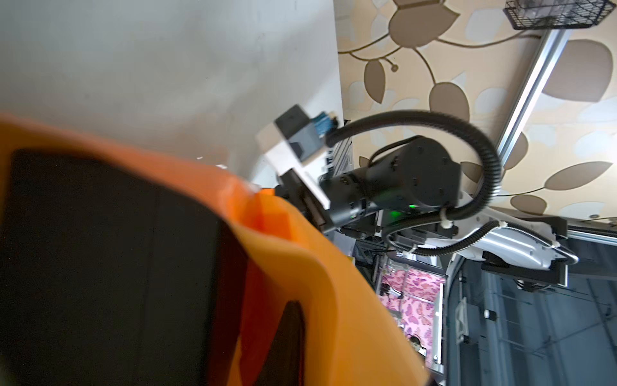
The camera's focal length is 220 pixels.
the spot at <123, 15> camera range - 0.15 meters
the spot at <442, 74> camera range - 0.51 meters
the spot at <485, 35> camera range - 0.44 meters
